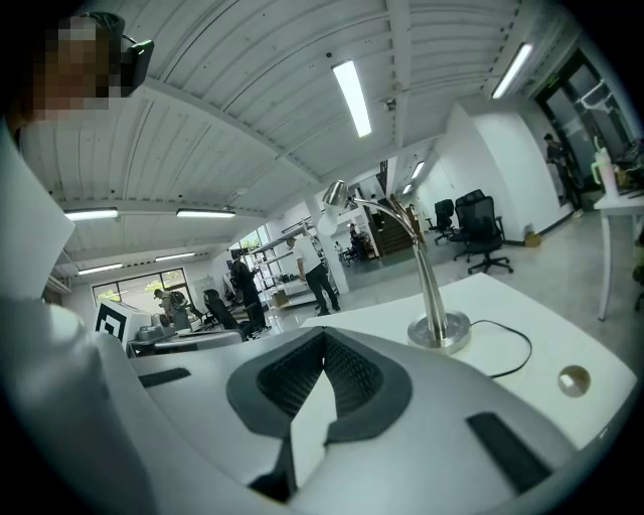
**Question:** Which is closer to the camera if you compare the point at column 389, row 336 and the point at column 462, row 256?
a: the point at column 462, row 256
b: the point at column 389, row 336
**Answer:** b: the point at column 389, row 336

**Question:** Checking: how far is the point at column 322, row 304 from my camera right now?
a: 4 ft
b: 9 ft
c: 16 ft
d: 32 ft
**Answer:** b: 9 ft

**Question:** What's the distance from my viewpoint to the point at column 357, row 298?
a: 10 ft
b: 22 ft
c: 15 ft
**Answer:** a: 10 ft

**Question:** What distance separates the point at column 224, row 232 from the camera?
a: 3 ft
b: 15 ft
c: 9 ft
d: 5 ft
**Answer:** b: 15 ft

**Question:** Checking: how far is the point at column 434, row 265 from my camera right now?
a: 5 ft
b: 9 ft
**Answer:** b: 9 ft

